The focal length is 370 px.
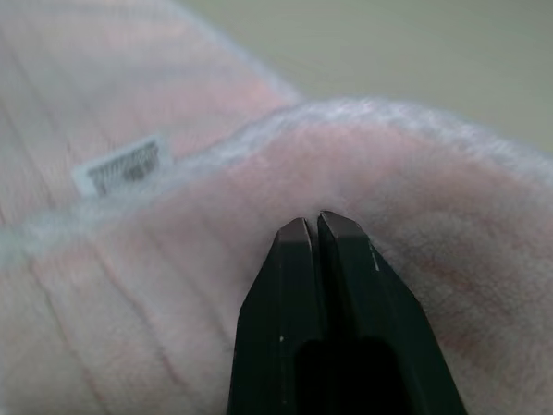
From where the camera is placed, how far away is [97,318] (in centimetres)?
8.0

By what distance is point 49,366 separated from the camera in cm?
7.5

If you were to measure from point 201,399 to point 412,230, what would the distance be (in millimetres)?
63

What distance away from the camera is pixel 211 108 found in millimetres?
124

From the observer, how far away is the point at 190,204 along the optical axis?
98 millimetres

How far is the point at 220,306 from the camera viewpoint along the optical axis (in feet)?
0.282

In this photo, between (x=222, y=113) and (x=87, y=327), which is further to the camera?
(x=222, y=113)

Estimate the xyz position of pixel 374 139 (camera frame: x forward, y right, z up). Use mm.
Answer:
(108, 29, 20)

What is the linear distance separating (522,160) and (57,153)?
138 millimetres

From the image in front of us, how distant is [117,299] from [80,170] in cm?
4.7

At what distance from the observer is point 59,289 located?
0.083 m

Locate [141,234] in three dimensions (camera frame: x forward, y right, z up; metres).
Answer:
(0.092, -0.034, -0.007)

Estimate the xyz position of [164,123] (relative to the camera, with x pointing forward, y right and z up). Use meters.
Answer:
(0.121, -0.037, 0.028)

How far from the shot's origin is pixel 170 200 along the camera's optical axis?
0.321ft

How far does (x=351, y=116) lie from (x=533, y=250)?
0.060m

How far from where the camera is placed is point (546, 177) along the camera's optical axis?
0.307ft

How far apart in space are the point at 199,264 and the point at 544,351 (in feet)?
0.256

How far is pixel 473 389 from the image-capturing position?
0.071m

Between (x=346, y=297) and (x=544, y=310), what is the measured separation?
1.92 inches

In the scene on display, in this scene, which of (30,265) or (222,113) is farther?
(222,113)
